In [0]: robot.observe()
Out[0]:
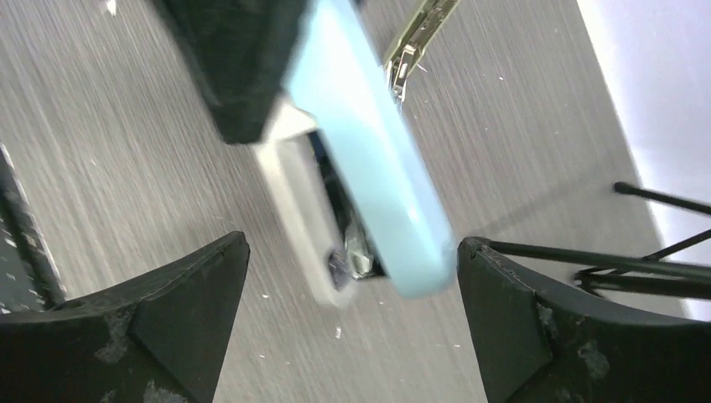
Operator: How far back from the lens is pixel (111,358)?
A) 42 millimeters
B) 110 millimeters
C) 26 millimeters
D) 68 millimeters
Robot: D
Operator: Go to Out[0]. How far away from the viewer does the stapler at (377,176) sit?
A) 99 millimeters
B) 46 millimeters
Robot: A
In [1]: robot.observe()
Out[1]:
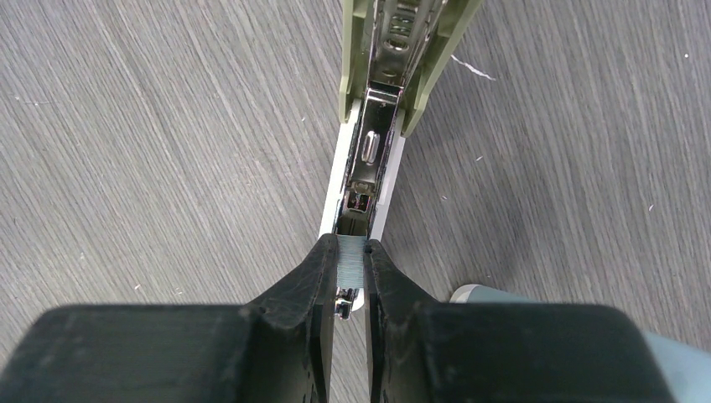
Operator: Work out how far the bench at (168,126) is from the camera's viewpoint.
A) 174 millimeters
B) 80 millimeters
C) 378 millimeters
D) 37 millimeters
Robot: A
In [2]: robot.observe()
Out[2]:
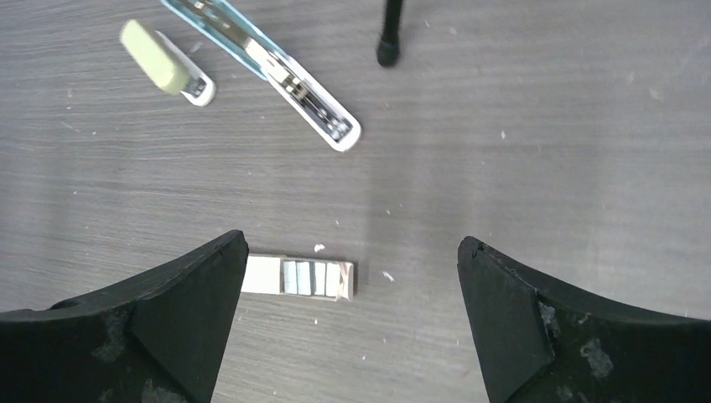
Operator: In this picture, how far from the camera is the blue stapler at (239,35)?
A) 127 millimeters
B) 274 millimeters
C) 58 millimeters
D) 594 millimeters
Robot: B
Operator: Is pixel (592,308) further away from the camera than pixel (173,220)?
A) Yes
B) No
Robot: B
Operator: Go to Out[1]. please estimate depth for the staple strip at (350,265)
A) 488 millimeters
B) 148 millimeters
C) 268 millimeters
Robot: B
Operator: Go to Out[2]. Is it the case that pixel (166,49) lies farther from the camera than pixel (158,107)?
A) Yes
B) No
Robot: B
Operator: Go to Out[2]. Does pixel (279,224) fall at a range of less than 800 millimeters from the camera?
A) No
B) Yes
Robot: B
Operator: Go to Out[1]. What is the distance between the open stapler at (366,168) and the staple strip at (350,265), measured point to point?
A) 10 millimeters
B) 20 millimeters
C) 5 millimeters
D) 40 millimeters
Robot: D
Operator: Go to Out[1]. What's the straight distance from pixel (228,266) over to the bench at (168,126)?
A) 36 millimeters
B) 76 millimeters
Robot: B
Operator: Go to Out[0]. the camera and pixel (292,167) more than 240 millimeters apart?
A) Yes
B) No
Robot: B
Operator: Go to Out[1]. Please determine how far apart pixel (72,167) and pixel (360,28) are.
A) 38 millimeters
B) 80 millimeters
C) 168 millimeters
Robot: C
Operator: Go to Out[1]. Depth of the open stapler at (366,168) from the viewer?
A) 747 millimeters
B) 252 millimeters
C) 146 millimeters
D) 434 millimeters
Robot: C
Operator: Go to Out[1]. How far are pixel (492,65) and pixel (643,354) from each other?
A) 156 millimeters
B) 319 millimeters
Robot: A
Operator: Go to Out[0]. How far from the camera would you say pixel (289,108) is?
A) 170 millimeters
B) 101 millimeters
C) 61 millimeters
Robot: B
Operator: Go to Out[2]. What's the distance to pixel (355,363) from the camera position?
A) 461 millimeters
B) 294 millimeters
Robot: B
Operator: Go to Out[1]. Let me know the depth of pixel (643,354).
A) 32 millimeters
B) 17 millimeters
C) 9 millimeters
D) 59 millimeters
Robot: A
